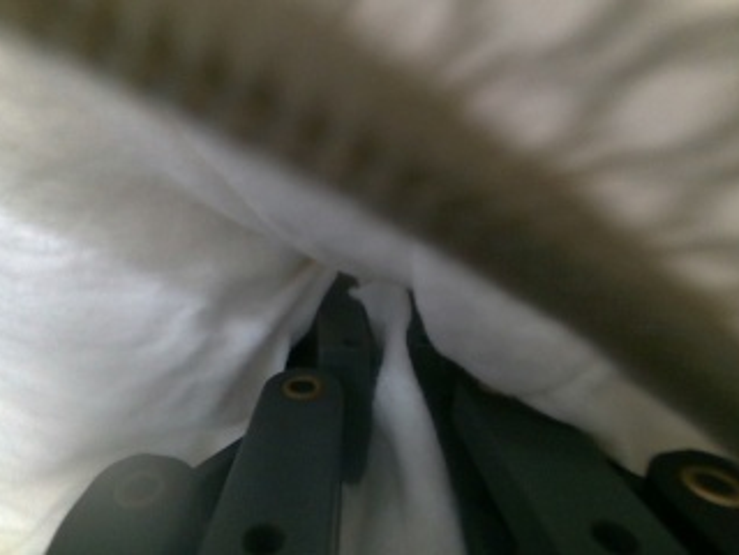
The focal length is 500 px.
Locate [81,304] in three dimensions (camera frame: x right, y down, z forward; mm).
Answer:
(-45, 4, 74)

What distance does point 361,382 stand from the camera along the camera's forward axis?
7.8 cm

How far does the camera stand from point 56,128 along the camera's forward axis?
7.2cm

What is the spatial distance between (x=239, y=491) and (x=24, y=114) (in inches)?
2.51

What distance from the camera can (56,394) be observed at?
7.8 centimetres

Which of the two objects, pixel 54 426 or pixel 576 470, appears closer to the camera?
pixel 576 470

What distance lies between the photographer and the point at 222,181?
0.08 meters

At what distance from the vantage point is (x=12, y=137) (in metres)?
0.07

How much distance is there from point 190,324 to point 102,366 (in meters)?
0.02

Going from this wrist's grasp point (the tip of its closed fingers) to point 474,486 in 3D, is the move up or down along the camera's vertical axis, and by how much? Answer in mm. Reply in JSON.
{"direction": "down", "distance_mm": 22}

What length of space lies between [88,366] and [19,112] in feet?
0.13

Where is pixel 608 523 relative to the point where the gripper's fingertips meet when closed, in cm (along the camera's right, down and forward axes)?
(2.4, 1.8, -6.2)

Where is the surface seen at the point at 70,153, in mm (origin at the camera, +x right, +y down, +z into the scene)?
(-45, -19, 72)

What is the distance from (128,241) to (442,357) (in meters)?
0.05

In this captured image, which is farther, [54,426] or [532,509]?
[54,426]

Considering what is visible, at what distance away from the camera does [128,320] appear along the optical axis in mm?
75

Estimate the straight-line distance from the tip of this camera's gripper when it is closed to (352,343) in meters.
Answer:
0.03

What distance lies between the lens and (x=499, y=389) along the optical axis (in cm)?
7.4

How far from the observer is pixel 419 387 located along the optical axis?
0.08m

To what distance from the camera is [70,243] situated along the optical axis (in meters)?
0.07

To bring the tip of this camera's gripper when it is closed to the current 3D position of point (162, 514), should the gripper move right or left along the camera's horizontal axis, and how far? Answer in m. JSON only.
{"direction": "left", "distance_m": 0.020}

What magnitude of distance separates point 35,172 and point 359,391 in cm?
6.0

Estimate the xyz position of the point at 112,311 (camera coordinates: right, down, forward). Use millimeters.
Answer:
(-40, 5, 75)

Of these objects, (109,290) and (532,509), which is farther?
(109,290)
